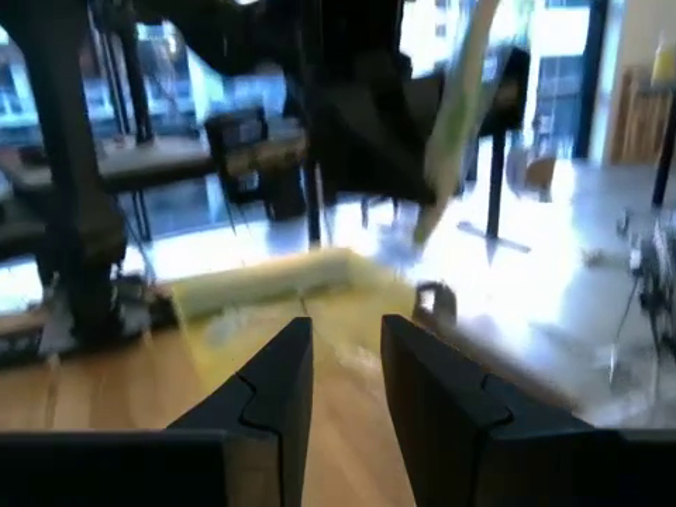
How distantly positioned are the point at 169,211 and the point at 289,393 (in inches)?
135.99

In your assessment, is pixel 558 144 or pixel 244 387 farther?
pixel 558 144

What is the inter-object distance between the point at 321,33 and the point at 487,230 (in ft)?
10.966

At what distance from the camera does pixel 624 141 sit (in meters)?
4.694

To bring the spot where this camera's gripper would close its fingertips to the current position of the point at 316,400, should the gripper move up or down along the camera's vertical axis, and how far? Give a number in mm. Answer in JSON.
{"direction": "down", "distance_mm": 123}

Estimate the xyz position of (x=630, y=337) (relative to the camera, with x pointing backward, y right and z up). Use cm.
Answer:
(-204.0, 126.3, -36.4)

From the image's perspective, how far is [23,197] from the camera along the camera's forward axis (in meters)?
0.953

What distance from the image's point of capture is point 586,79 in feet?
15.072

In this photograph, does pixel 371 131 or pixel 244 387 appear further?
pixel 371 131

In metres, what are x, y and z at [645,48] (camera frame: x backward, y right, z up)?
(-4.342, 2.831, 1.892)

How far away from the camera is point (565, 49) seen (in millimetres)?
4466

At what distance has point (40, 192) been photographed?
83.7 cm

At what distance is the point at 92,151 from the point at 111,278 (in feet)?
0.523

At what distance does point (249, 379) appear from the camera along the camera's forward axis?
0.071 metres

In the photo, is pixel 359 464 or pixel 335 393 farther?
pixel 335 393

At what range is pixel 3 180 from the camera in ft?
3.605

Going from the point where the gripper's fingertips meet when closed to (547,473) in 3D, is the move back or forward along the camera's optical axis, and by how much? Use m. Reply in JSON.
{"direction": "back", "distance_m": 0.064}

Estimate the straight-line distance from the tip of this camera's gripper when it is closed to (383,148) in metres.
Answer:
0.120

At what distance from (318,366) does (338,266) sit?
0.740 feet

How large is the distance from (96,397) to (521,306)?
2.241m

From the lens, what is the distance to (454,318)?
21.80 inches

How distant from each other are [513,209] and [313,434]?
382.9 centimetres

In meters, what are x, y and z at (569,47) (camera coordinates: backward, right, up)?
(-4.461, 2.207, 1.973)

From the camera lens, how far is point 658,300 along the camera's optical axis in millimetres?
1643

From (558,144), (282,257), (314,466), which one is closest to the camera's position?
(314,466)

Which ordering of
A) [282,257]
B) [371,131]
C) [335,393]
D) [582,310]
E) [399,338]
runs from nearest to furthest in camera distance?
[399,338], [371,131], [335,393], [282,257], [582,310]

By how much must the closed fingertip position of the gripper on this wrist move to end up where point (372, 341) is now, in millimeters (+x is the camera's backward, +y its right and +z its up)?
(-386, 32, -76)
